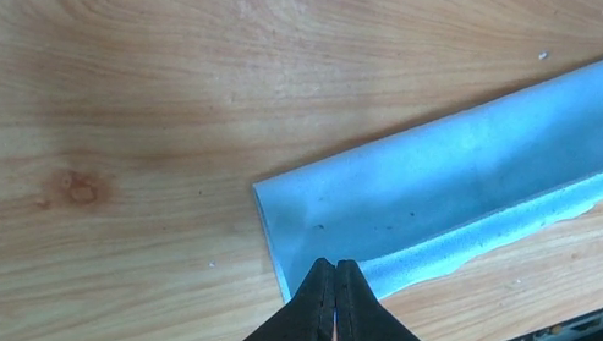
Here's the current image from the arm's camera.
Q: Of the spot at (179, 280) and the spot at (560, 254), is the latter farther from the camera? Answer in JSON.
A: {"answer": true}
Q: So how far away from us is the spot at (22, 84) in this picture in cm? A rough figure will do. Answer in JSON.
A: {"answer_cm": 12}
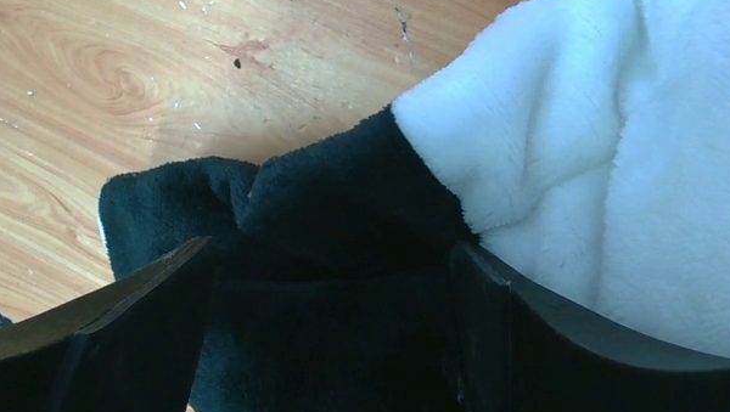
Q: Of the spot at (523, 316) and the spot at (578, 128), is the latter farther from the camera? Answer in JSON.
A: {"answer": true}
Q: So how far away from us is the spot at (532, 15) in this picture in cm? A rough figure will do. Answer in JSON.
A: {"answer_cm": 13}
